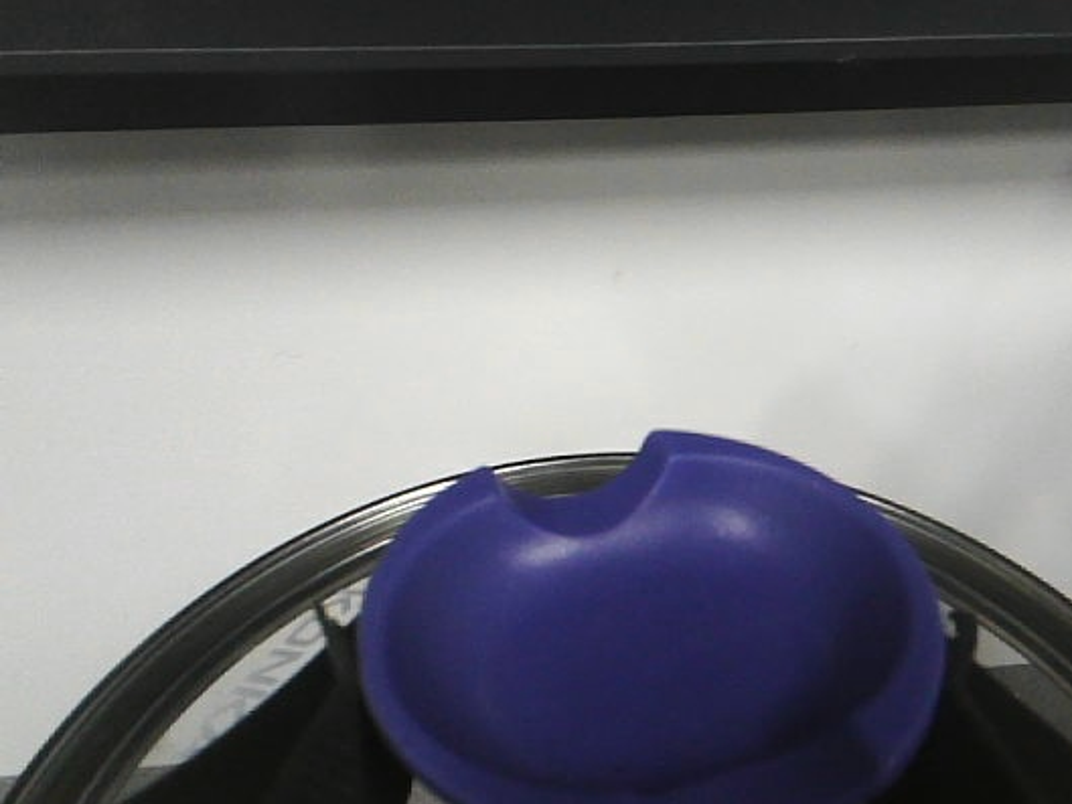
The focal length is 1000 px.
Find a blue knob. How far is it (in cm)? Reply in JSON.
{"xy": [669, 665], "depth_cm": 10.6}
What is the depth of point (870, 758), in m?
0.091
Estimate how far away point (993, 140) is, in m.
0.400
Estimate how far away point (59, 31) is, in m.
0.290
